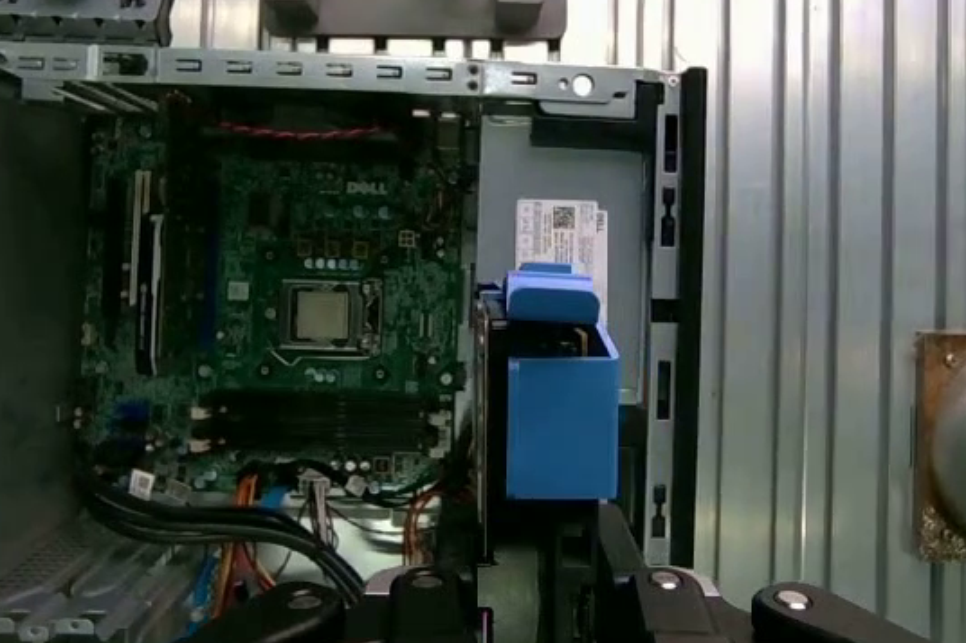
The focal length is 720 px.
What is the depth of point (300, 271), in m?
0.462
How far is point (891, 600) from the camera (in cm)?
49.5
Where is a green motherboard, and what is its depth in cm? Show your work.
Position in the image: (273, 301)
Opposite edges: (87, 293), (461, 314)
Size in pixels = √((461 - 87)² + (314 - 293)²) = 375 px
Actual size ≈ 24.3 cm
Distance from the camera = focal length × actual size / size in pixels = 720 × 24.3 / 375 = 46.7 cm
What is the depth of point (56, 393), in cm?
43.4
